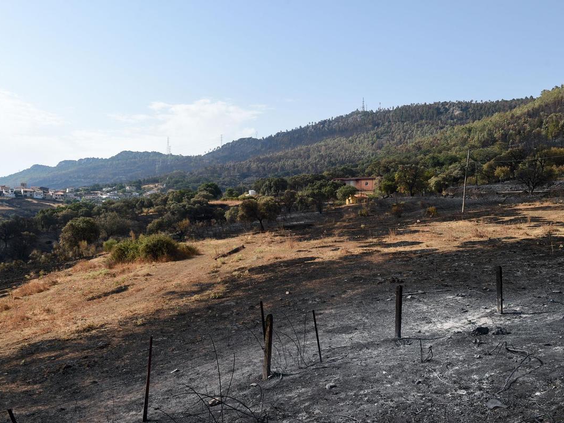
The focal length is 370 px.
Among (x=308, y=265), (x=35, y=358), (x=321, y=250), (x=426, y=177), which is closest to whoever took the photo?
(x=35, y=358)

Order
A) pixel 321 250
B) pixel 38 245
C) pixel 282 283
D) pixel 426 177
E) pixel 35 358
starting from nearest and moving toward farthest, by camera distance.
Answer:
pixel 35 358 → pixel 282 283 → pixel 321 250 → pixel 38 245 → pixel 426 177

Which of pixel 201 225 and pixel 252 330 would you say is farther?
pixel 201 225

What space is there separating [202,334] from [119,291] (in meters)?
9.74

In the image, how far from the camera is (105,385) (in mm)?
8117

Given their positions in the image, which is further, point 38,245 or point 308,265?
point 38,245

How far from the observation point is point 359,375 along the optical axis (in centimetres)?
693

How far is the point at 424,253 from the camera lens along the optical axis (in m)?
19.3

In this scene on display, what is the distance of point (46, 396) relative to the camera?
7.84 meters

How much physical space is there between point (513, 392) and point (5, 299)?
920 inches

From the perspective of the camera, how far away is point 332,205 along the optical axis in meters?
67.2

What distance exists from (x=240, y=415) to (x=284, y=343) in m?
3.16

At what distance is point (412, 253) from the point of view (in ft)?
64.0

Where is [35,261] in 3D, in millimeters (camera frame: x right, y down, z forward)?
(-25564, 5222, 37714)

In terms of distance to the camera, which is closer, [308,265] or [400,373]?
[400,373]

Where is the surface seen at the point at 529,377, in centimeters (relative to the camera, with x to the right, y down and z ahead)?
(423, 285, 626)

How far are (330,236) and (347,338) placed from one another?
2307 centimetres

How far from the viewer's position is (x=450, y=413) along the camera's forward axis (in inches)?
220

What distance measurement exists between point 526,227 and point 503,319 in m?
18.5

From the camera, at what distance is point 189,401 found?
680 centimetres

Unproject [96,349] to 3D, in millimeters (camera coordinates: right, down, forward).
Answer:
(-5312, 3948, 10440)

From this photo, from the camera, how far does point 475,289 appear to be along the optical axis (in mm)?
12305

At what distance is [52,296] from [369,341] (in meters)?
17.8
